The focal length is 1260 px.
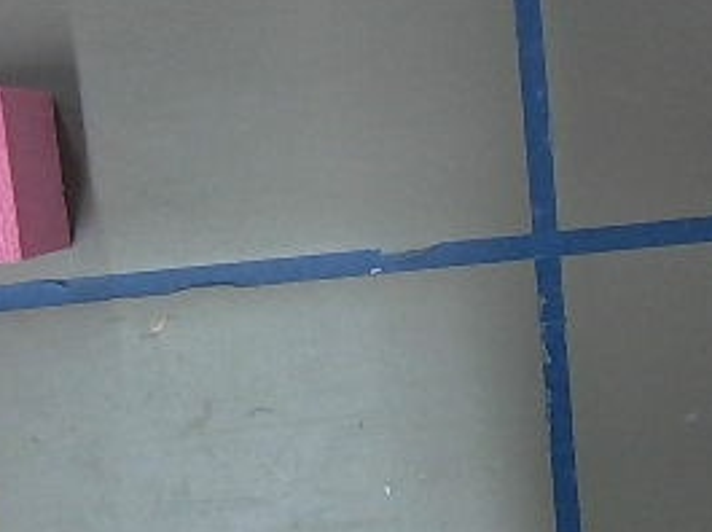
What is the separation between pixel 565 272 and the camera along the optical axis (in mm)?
482

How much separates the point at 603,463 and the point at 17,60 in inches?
10.77

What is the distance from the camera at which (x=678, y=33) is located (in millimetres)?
468

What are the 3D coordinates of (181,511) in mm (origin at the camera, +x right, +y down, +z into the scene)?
(-70, 99, 505)

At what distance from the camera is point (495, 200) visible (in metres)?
0.48

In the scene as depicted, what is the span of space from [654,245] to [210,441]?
7.48 inches

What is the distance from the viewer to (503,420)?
1.611 feet

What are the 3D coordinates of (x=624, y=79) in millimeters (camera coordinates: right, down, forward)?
(101, -70, 471)

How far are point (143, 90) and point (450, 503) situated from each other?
7.87 inches

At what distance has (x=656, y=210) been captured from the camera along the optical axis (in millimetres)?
477

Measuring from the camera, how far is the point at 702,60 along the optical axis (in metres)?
0.47

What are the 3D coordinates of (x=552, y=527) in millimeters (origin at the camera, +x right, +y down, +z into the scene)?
(78, 105, 495)

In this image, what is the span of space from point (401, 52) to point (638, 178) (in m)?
0.10

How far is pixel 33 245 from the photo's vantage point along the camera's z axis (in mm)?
448

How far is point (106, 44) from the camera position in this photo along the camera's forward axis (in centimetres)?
48.3

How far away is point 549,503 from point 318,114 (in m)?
0.18

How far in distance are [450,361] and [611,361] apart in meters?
0.06

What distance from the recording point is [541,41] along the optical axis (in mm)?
472
